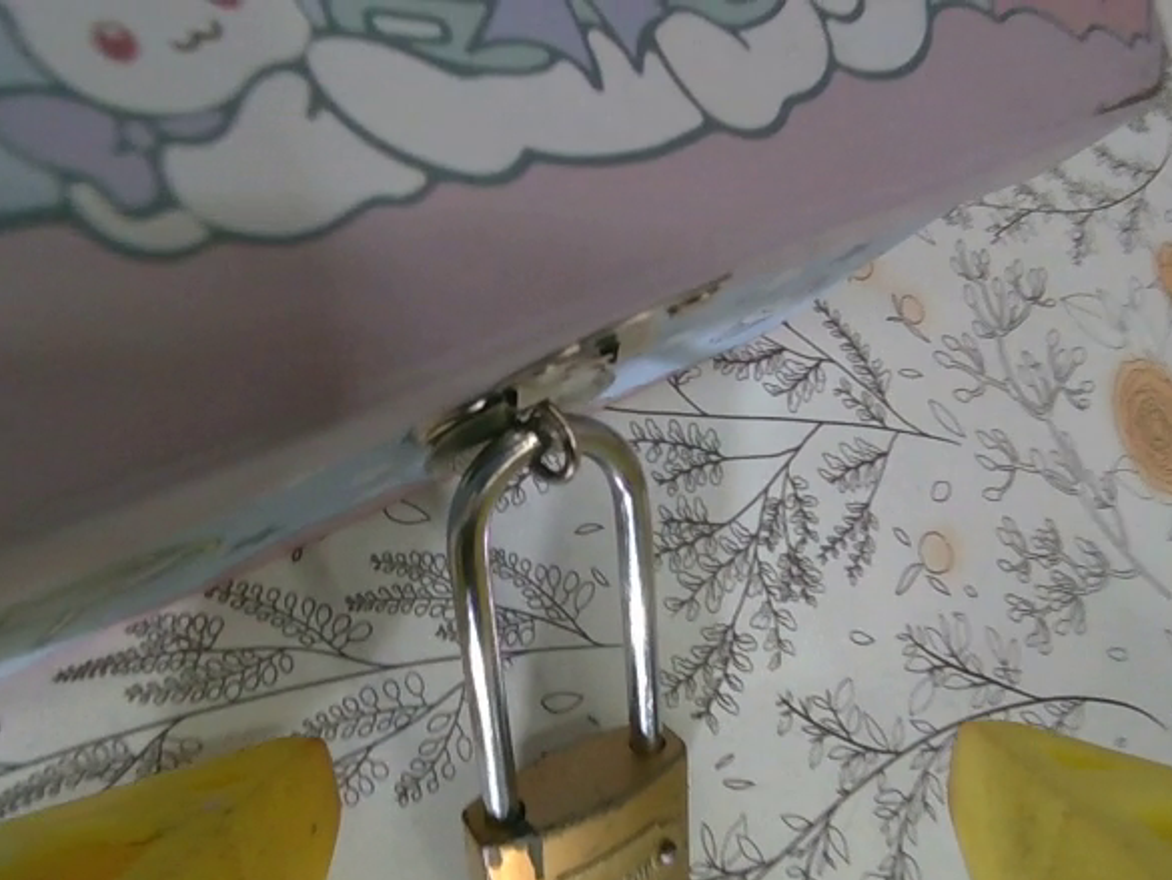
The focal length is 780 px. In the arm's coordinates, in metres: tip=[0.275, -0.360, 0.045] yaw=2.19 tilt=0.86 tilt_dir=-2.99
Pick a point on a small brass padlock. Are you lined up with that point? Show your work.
Small brass padlock: at (577, 836)
Going straight down, the gripper lands at: (614, 765)
Error right in the image ≈ -0.007 m
Error up in the image ≈ -0.008 m
Image right, in the arm's axes = (cos(yaw), sin(yaw)) = (cos(2.19), sin(2.19)) = (-0.580, 0.814)
Image up, in the arm's axes = (-sin(yaw), cos(yaw)) = (-0.814, -0.580)
Move = error right · image right + error up · image up = -0.007 · (-0.580, 0.814) + (-0.008) · (-0.814, -0.580) = (0.011, -0.001) m
Goal = tip + move = (0.275, -0.360) + (0.011, -0.001) = (0.286, -0.361) m
Length of the move = √(0.011² + (-0.001)²) = 0.011 m
Lined up (within 0.02 m)? 0.011 < 0.02, so yes
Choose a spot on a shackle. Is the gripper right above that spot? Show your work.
Shackle: at (543, 431)
Going straight down, the gripper lands at: (614, 765)
Error right in the image ≈ -0.021 m
Error up in the image ≈ 0.035 m
Image right, in the arm's axes = (cos(yaw), sin(yaw)) = (cos(2.19), sin(2.19)) = (-0.580, 0.814)
Image up, in the arm's axes = (-sin(yaw), cos(yaw)) = (-0.814, -0.580)
Move = error right · image right + error up · image up = -0.021 · (-0.580, 0.814) + 0.035 · (-0.814, -0.580) = (-0.016, -0.037) m
Goal = tip + move = (0.275, -0.360) + (-0.016, -0.037) = (0.259, -0.397) m
Length of the move = √((-0.016)² + (-0.037)²) = 0.040 m
Lined up (within 0.02 m)? 0.040 ≥ 0.02, so no
